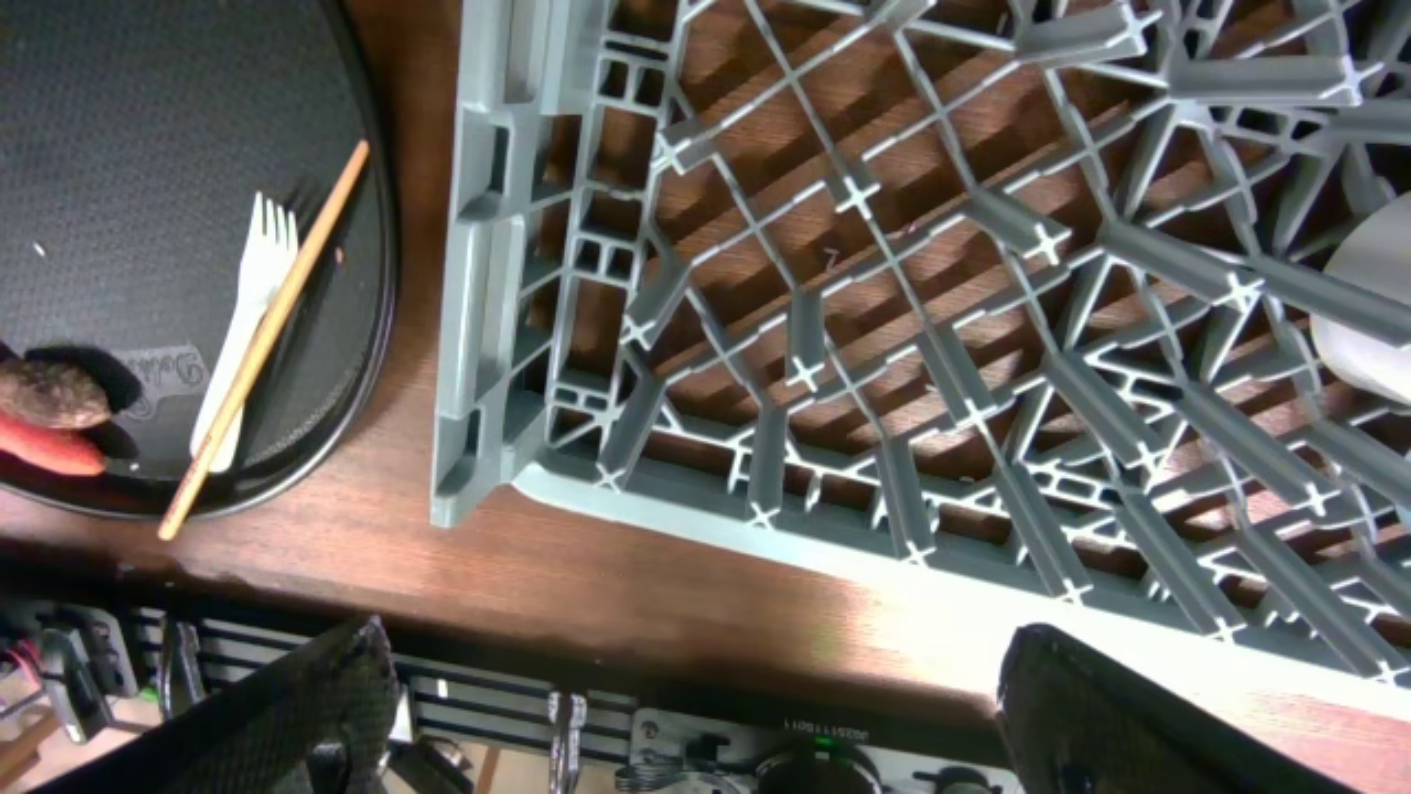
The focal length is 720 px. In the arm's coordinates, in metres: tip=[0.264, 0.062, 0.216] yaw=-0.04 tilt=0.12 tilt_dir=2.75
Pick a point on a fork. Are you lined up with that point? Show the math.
Fork: at (272, 241)
Spot straight below the gripper: (765, 280)
Error right in the picture ≈ -0.223 m
Error up in the picture ≈ 0.010 m
Picture right, in the arm's axes = (cos(yaw), sin(yaw)) = (cos(-0.04), sin(-0.04)) = (0.999, -0.040)
Picture up, in the arm's axes = (-sin(yaw), cos(yaw)) = (0.040, 0.999)
Move = error right × picture right + error up × picture up = -0.223 × (0.999, -0.040) + 0.010 × (0.040, 0.999) = (-0.222, 0.019) m
New position = tip + move = (0.264, 0.062) + (-0.222, 0.019) = (0.042, 0.081) m
Length of the move = √((-0.222)² + 0.019²) = 0.223 m
Lined up (within 0.02 m)? 0.223 ≥ 0.02, so no
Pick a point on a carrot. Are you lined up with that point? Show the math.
Carrot: at (56, 451)
Spot straight below the gripper: (765, 280)
Error right in the picture ≈ -0.359 m
Error up in the picture ≈ -0.098 m
Picture right, in the arm's axes = (cos(yaw), sin(yaw)) = (cos(-0.04), sin(-0.04)) = (0.999, -0.040)
Picture up, in the arm's axes = (-sin(yaw), cos(yaw)) = (0.040, 0.999)
Move = error right × picture right + error up × picture up = -0.359 × (0.999, -0.040) + (-0.098) × (0.040, 0.999) = (-0.363, -0.084) m
New position = tip + move = (0.264, 0.062) + (-0.363, -0.084) = (-0.099, -0.022) m
Length of the move = √((-0.363)² + (-0.084)²) = 0.373 m
Lined up (within 0.02 m)? 0.373 ≥ 0.02, so no
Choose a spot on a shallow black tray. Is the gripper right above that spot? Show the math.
Shallow black tray: at (184, 106)
Spot straight below the gripper: (765, 280)
Error right in the picture ≈ -0.251 m
Error up in the picture ≈ 0.067 m
Picture right, in the arm's axes = (cos(yaw), sin(yaw)) = (cos(-0.04), sin(-0.04)) = (0.999, -0.040)
Picture up, in the arm's axes = (-sin(yaw), cos(yaw)) = (0.040, 0.999)
Move = error right × picture right + error up × picture up = -0.251 × (0.999, -0.040) + 0.067 × (0.040, 0.999) = (-0.248, 0.077) m
New position = tip + move = (0.264, 0.062) + (-0.248, 0.077) = (0.016, 0.139) m
Length of the move = √((-0.248)² + 0.077²) = 0.260 m
Lined up (within 0.02 m)? 0.260 ≥ 0.02, so no
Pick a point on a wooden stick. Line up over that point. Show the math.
Wooden stick: at (281, 307)
Spot straight below the gripper: (765, 280)
Error right in the picture ≈ -0.216 m
Error up in the picture ≈ -0.018 m
Picture right, in the arm's axes = (cos(yaw), sin(yaw)) = (cos(-0.04), sin(-0.04)) = (0.999, -0.040)
Picture up, in the arm's axes = (-sin(yaw), cos(yaw)) = (0.040, 0.999)
Move = error right × picture right + error up × picture up = -0.216 × (0.999, -0.040) + (-0.018) × (0.040, 0.999) = (-0.217, -0.009) m
New position = tip + move = (0.264, 0.062) + (-0.217, -0.009) = (0.047, 0.053) m
Length of the move = √((-0.217)² + (-0.009)²) = 0.217 m
Already lined up (within 0.02 m)? 0.217 ≥ 0.02, so no
